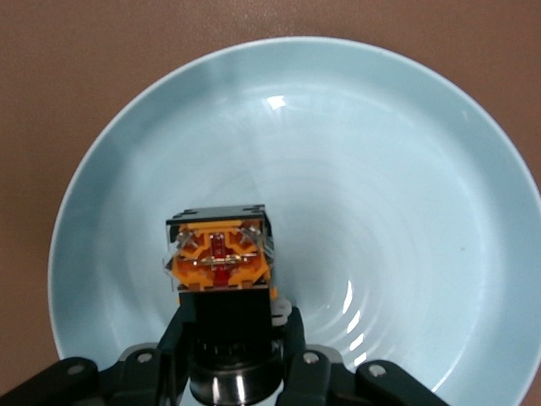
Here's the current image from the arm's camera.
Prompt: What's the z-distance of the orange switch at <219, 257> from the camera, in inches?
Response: 5 inches

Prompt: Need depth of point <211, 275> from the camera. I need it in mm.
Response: 126 millimetres

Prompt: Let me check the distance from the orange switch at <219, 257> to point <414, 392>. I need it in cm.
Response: 7 centimetres

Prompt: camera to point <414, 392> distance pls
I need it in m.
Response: 0.10 metres

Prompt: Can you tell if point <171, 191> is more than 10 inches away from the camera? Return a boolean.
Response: false

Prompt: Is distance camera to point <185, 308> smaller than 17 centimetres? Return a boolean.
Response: true

